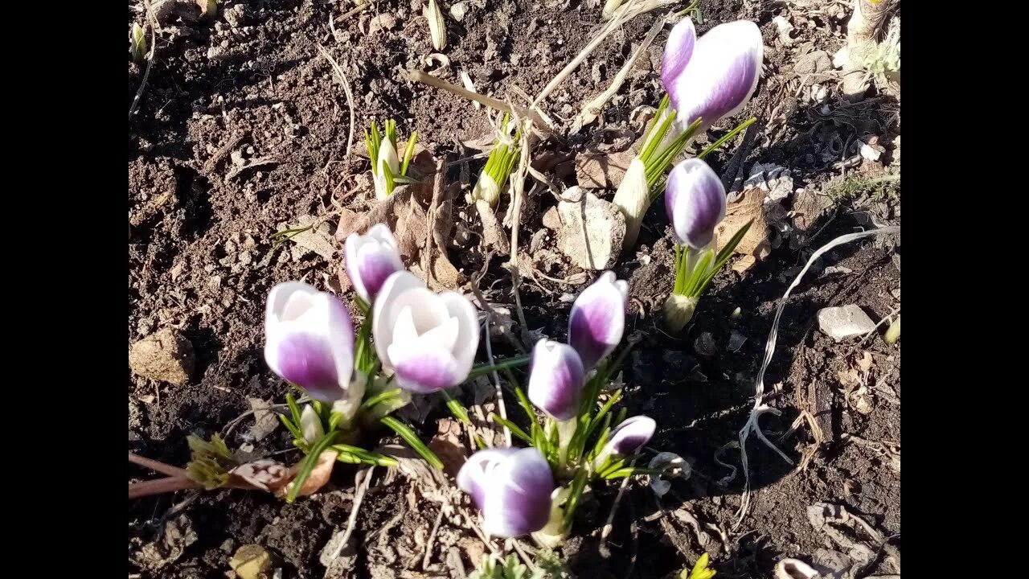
Longest side of the white stem sheath at pixel 633,200 — how long? Answer: 1.3in.
What is the distance between the crocus flower at pixel 424,334 and the small stone at pixel 594,230, measured point to point? Answer: 4.7in.
Looking at the small stone at pixel 594,230, how wide is it? Answer: 1.1in.
